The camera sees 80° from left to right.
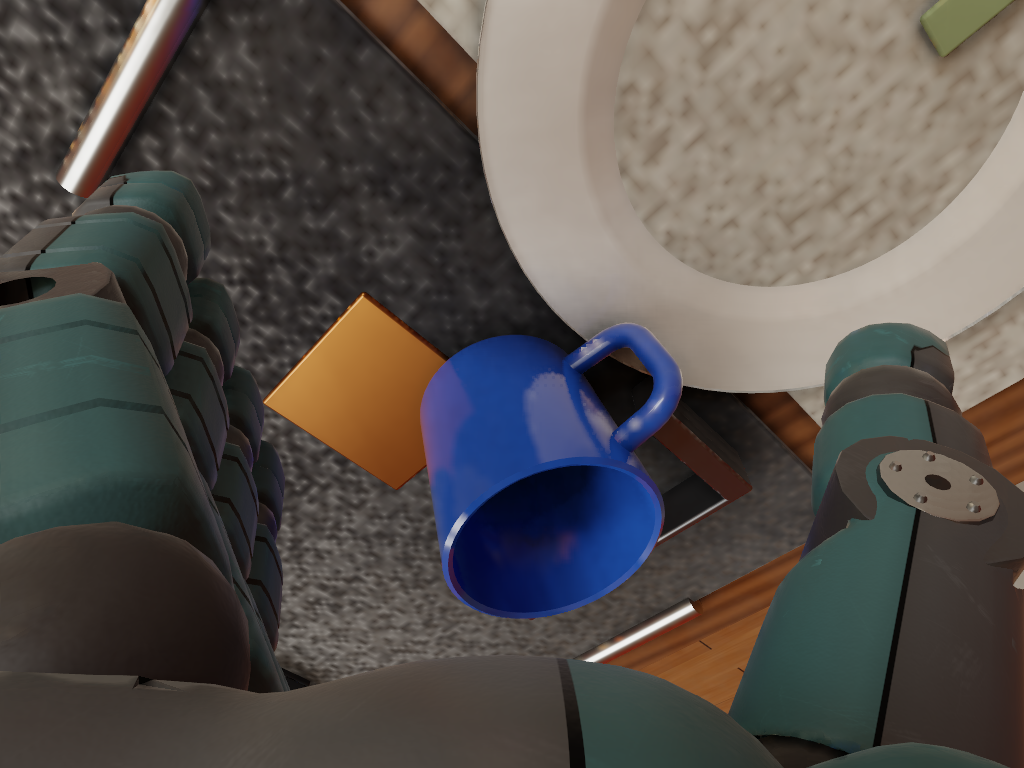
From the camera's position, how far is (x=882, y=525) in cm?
10.0

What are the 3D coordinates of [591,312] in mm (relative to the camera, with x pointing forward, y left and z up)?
(279, -36, 33)

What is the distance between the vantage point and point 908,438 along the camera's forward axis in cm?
11.9

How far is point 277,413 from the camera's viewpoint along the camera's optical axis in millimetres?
323

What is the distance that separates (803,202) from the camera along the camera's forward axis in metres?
0.256

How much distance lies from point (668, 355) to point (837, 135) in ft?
0.360

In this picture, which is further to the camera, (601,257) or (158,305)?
(601,257)

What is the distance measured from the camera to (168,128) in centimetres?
24.2

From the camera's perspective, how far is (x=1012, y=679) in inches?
3.26

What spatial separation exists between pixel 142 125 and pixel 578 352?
0.201 meters

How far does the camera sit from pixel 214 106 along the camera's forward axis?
23.7 centimetres

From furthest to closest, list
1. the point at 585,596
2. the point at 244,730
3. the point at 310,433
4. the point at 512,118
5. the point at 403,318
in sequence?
the point at 310,433
the point at 403,318
the point at 585,596
the point at 512,118
the point at 244,730

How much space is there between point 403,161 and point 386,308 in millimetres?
69

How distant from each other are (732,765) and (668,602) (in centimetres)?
40.8

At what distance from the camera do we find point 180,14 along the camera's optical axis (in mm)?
214

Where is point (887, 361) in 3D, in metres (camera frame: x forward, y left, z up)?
(0.149, -0.092, 0.005)

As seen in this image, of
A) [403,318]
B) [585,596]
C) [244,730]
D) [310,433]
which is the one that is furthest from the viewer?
[310,433]

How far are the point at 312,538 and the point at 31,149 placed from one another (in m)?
0.242

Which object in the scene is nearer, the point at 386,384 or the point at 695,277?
the point at 695,277

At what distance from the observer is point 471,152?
24.5cm

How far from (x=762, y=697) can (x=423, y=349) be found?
23.4cm

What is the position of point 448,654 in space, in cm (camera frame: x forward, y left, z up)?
(44.7, 4.7, -19.8)

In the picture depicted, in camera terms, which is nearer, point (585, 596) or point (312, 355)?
point (585, 596)
